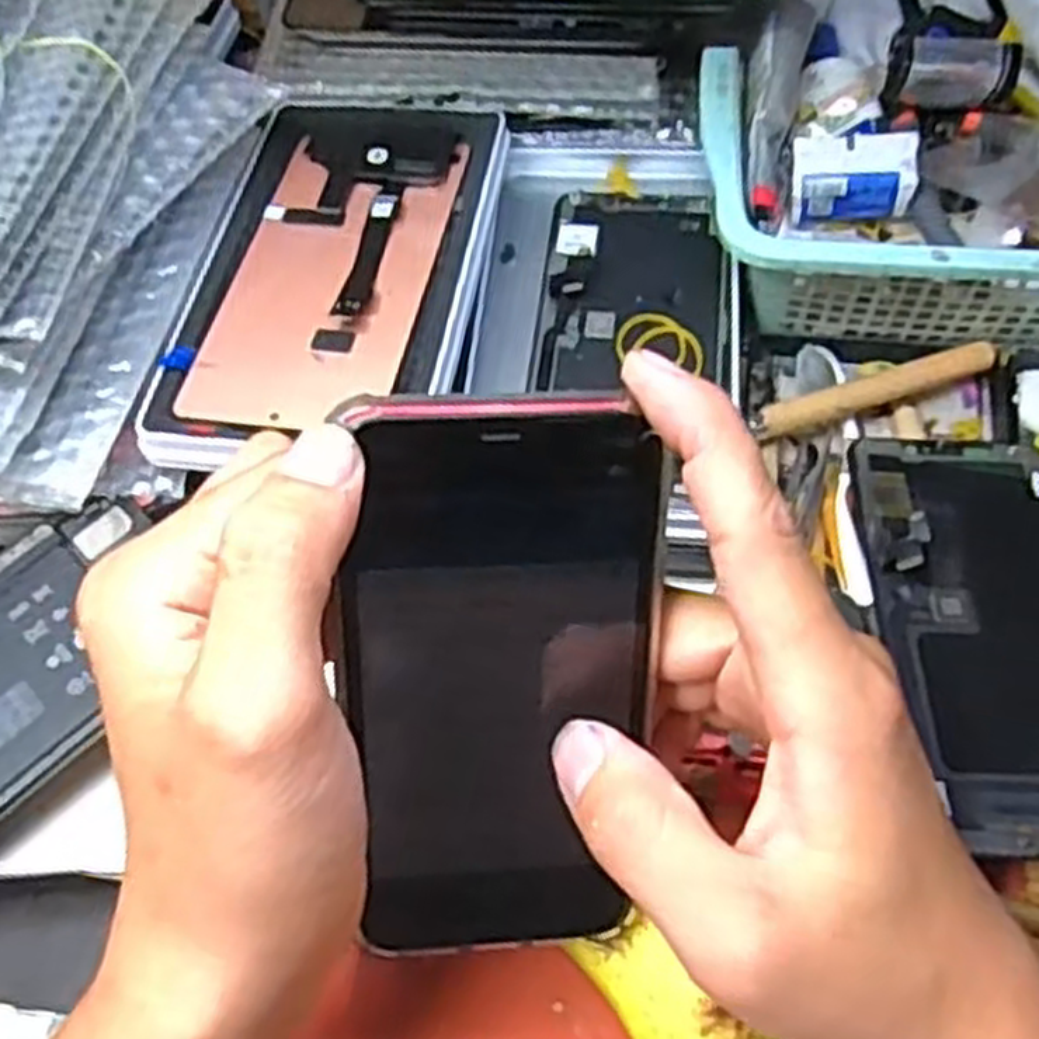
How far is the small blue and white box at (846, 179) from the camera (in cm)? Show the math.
Edges: (790, 179), (919, 179)
Physical span ~ 5.2 cm
Span in pixels = 919 - 790 = 129 px
Focal length ~ 1110 px
Depth = focal length * physical span / span in pixels = 1110 * 5.2 / 129 = 44.7 cm
